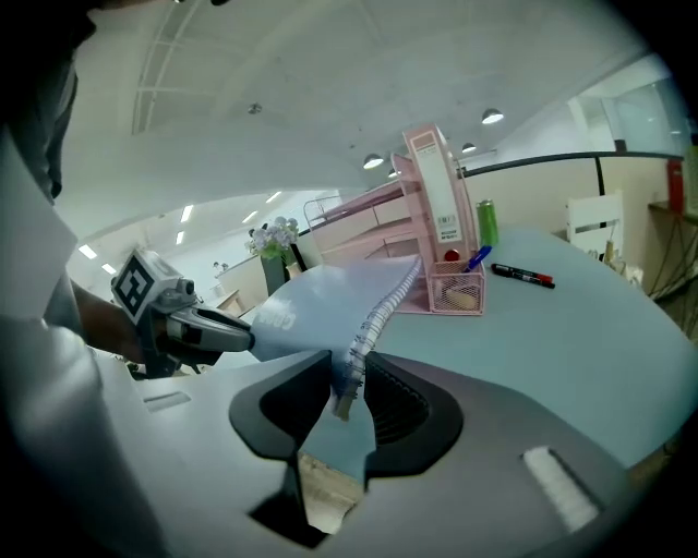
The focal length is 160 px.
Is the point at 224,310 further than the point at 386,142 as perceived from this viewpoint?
No

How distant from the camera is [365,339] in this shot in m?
0.105

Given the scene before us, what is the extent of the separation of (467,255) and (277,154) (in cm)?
378.2

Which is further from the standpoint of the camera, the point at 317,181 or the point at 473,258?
the point at 317,181

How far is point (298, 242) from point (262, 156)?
2.724 meters

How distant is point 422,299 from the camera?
33.1cm

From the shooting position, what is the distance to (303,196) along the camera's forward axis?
5.244m

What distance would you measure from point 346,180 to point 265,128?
2.890 metres

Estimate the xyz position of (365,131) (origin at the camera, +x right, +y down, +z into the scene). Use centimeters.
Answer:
(42.1, -382.5, 363.5)

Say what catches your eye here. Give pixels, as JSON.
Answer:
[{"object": "mesh pen cup", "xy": [457, 289]}, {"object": "organizer", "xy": [382, 235]}, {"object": "marker", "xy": [525, 273]}]

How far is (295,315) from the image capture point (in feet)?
0.459

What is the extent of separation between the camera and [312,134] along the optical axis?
319.9cm

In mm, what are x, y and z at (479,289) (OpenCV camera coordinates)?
(219, 30, 236)

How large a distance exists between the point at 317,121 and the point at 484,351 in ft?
14.618

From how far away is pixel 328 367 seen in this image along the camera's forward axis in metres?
0.096

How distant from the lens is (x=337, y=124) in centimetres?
312.7

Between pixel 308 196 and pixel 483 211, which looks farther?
pixel 308 196

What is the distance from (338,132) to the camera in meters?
3.408
